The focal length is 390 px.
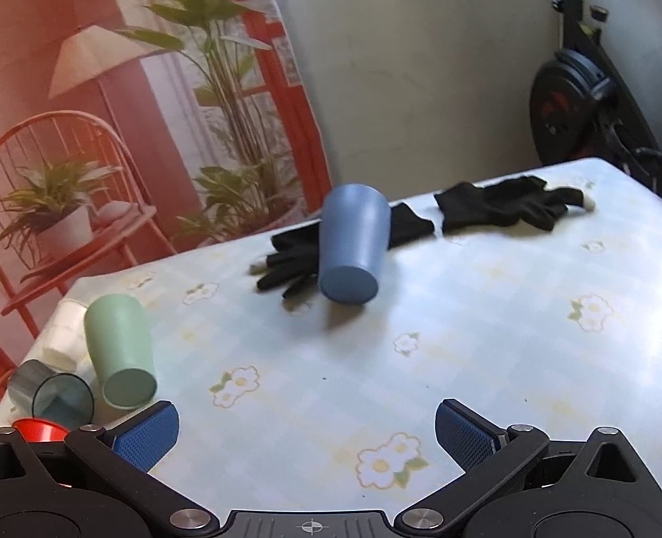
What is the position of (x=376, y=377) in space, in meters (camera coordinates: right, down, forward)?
(0.034, 0.079, 0.283)

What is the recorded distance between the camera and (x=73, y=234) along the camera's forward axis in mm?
758

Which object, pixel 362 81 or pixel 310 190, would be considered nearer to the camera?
pixel 310 190

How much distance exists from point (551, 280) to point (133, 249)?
87.1 cm

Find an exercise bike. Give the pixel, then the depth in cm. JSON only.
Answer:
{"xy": [611, 100], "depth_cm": 76.5}

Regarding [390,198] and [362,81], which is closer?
[362,81]

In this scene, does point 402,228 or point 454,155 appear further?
point 454,155

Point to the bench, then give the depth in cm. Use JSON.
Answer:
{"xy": [511, 322], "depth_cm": 29.0}

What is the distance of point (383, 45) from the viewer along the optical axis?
1143mm

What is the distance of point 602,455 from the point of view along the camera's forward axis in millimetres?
69

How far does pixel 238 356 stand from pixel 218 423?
7.1 cm

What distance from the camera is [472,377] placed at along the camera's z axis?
25.9cm

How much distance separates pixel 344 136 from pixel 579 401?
1222 millimetres

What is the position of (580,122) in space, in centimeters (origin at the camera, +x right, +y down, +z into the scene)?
(70.5, -42.9, 90.0)

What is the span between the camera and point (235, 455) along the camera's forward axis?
25.3 cm

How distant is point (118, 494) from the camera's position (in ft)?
0.19

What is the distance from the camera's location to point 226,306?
401 millimetres

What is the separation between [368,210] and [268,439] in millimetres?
217

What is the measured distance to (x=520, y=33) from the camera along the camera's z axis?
3.648 ft
